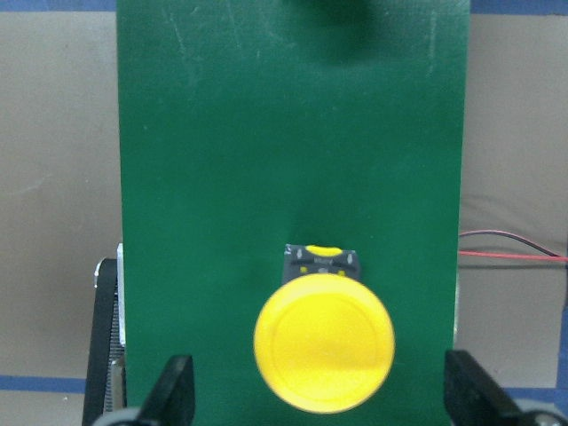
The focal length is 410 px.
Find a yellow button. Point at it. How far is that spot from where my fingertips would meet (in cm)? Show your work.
Where the fingertips would meet: at (316, 361), depth ≈ 16.0 cm
Yellow button: at (325, 344), depth ≈ 14.0 cm
Forward = object depth − fingertip depth = 14.0 − 16.0 = -2.0 cm
Right of the fingertips ≈ 0.2 cm
Down from the fingertips ≈ -1.3 cm
Total distance = √(forward² + right² + down²) = √((-2.0)² + 0.2² + (-1.3)²) = 2.4 cm
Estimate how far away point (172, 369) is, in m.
0.134
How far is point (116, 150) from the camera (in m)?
0.253
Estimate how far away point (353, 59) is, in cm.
17.3
